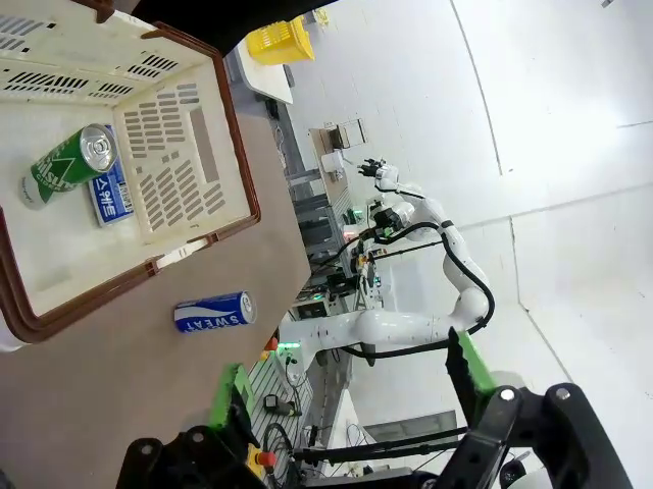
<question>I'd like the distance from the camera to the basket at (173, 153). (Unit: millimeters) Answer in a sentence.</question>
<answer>In camera coordinates, the basket at (173, 153) has a depth of 494 millimeters.</answer>
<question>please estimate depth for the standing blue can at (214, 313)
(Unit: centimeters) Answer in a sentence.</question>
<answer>Seen from the camera, the standing blue can at (214, 313) lies at a depth of 54.6 centimeters.</answer>
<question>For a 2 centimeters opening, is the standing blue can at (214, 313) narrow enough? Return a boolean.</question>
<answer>false</answer>
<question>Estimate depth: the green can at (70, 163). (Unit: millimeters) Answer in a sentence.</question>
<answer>In camera coordinates, the green can at (70, 163) has a depth of 282 millimeters.</answer>
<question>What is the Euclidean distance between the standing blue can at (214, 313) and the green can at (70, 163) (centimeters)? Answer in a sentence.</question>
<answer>The vector from the standing blue can at (214, 313) to the green can at (70, 163) has a length of 32.5 centimeters.</answer>
